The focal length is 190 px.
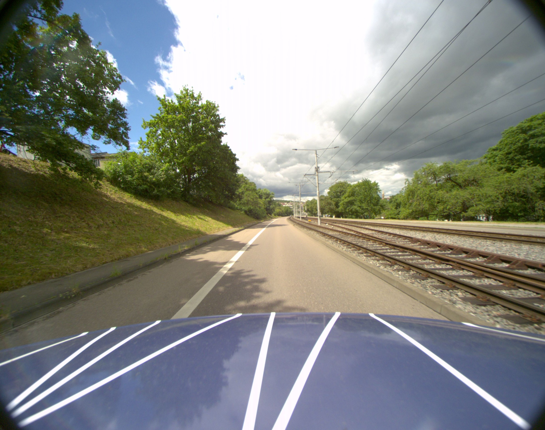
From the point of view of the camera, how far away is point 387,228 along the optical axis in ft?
57.6

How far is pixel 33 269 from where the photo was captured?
16.0 ft

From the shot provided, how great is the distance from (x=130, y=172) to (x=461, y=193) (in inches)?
1514

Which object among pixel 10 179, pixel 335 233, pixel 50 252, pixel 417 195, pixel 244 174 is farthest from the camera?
pixel 244 174

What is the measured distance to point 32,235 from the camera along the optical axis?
6505 millimetres

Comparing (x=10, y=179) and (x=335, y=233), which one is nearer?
(x=10, y=179)

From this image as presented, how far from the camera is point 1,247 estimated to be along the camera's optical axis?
5334 mm

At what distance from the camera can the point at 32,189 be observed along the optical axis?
30.0 feet

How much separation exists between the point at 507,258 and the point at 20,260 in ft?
46.8

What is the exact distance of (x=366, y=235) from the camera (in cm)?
1361

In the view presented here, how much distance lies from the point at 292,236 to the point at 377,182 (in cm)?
5950

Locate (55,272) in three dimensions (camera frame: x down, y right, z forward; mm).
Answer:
(1460, -5782, 5076)

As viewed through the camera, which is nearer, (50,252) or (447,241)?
(50,252)

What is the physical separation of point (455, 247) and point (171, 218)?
18.0 m

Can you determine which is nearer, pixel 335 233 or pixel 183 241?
pixel 183 241

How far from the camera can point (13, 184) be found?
876 centimetres

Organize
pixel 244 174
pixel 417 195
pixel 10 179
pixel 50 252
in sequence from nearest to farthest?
pixel 50 252 < pixel 10 179 < pixel 417 195 < pixel 244 174

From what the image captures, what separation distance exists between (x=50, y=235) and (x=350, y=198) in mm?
66345

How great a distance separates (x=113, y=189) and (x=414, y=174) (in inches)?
1635

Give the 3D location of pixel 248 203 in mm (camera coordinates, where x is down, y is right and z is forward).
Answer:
(-3513, -6340, 48482)

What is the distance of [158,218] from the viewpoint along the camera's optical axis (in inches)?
562

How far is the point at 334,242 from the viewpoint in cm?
1128

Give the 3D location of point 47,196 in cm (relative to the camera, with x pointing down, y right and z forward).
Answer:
(-102, -1101, 931)
